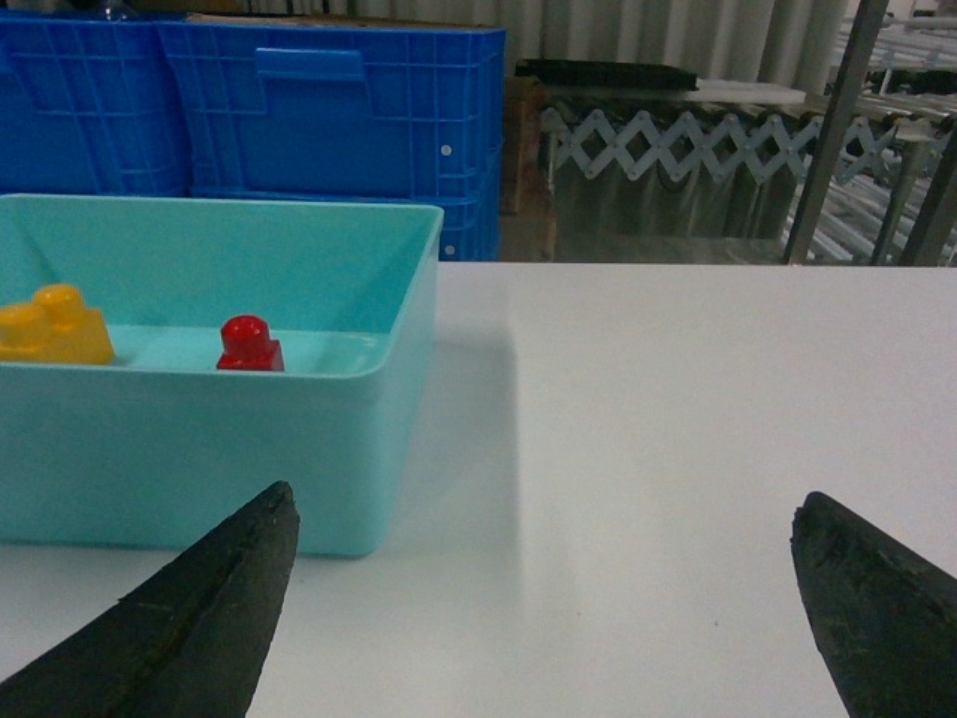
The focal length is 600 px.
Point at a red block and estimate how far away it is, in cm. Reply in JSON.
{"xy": [248, 343], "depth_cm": 33.9}
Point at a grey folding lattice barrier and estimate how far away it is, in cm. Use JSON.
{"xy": [673, 150], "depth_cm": 149.3}
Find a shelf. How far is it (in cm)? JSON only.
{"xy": [860, 135], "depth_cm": 148.3}
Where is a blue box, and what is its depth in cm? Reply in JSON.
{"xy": [225, 449], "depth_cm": 23.2}
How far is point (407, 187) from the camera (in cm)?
62.2
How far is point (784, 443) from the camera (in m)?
0.364
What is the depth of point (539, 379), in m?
0.417
